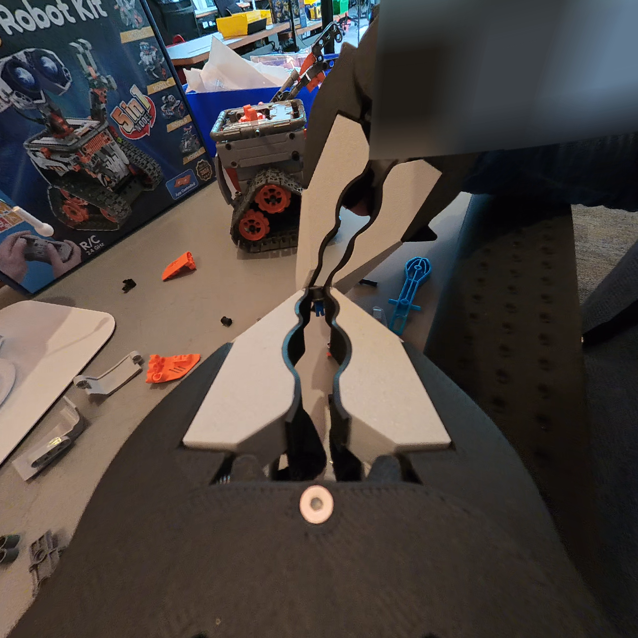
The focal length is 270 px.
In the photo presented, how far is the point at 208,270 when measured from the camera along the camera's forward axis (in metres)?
0.317

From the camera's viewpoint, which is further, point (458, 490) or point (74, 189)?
point (74, 189)

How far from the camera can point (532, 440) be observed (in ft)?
0.507

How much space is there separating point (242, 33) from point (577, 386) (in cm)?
296.3

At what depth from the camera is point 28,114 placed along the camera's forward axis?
271mm

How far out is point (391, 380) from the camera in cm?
8.0

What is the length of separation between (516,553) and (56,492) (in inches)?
10.55

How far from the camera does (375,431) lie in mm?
66

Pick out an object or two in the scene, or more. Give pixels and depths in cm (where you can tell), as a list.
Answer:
- orange panel [172, 368]: 23.4 cm
- small connector [318, 299]
- orange wedge [179, 265]: 30.9 cm
- desk [193, 241]: 35.7 cm
- kit box [86, 138]: 31.2 cm
- tracked model [262, 179]: 27.1 cm

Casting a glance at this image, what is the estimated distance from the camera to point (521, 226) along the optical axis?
0.269m

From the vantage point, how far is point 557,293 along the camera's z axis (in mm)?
216

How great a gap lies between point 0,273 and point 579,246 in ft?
6.375

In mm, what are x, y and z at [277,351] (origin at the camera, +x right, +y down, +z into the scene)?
(-14, 11, 91)

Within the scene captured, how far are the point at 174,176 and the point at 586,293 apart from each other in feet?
5.019

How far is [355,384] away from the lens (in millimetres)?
79

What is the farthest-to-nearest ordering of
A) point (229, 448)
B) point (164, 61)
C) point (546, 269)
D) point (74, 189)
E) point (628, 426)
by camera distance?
point (164, 61) → point (74, 189) → point (546, 269) → point (628, 426) → point (229, 448)

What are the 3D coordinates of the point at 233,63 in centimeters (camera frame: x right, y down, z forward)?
(-12.9, -38.5, 40.3)

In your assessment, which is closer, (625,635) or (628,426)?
(625,635)
